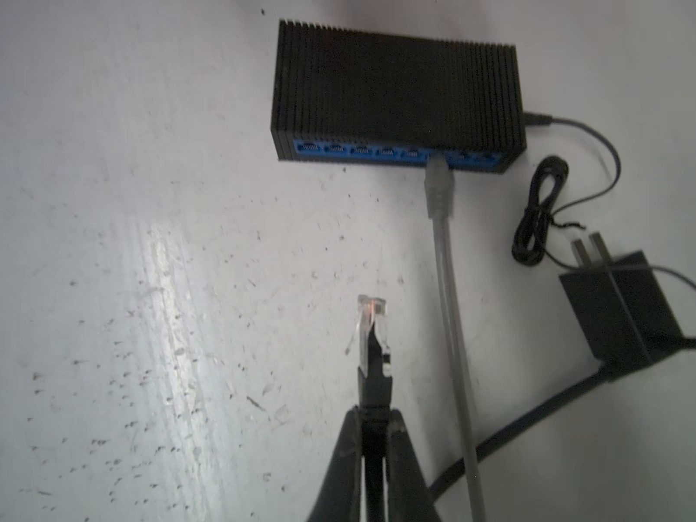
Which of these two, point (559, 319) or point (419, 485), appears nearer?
point (419, 485)

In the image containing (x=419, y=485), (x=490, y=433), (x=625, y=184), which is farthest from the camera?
(x=625, y=184)

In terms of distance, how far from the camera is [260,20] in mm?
197

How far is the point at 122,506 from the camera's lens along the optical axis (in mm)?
145

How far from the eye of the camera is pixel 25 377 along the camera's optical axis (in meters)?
0.154

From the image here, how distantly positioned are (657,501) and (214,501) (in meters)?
0.231

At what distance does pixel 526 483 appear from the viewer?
14.7cm

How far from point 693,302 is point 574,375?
9.7 centimetres

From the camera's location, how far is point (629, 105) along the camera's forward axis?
0.634ft

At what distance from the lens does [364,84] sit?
0.161m

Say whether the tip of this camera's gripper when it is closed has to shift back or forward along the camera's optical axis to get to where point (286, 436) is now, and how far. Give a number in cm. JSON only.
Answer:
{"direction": "forward", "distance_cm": 5.5}

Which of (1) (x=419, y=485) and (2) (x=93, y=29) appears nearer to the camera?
(1) (x=419, y=485)

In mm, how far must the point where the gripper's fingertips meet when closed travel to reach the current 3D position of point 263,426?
79

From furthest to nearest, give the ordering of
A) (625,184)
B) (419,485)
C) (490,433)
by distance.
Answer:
(625,184) → (490,433) → (419,485)

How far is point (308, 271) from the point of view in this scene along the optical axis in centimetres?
16.6

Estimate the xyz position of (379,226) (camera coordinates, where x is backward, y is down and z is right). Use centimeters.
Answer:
(-17.2, -1.9, 2.0)

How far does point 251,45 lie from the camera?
0.193 meters

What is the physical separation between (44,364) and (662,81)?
422mm

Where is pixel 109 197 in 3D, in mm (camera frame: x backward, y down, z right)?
(-171, -32, -128)

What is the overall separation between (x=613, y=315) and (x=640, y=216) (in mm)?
90

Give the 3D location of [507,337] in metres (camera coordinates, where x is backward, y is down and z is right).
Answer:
(-0.161, 0.041, 0.092)

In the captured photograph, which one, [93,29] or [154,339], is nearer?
[154,339]

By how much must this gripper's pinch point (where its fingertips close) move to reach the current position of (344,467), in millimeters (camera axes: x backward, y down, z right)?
(25, -3, -8)

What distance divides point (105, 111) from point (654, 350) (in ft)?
1.033

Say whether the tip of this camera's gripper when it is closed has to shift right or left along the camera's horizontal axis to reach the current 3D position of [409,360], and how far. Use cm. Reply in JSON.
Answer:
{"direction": "right", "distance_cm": 2.7}

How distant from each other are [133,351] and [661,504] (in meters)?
0.289

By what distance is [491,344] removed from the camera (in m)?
0.160
